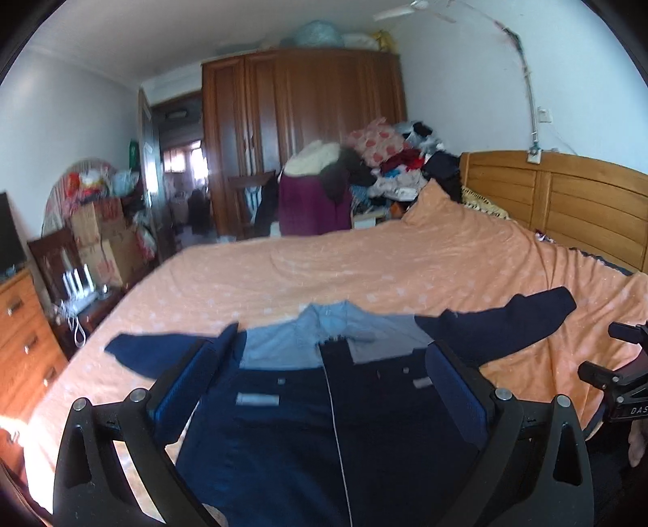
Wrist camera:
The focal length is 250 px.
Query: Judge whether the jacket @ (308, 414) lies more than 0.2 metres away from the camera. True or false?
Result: True
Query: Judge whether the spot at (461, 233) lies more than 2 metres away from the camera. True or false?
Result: False
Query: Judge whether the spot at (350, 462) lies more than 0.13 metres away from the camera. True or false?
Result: True
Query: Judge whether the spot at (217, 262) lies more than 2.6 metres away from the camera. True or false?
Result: False
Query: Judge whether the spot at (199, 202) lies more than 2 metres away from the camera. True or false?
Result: True
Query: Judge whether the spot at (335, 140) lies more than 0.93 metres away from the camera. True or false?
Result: True
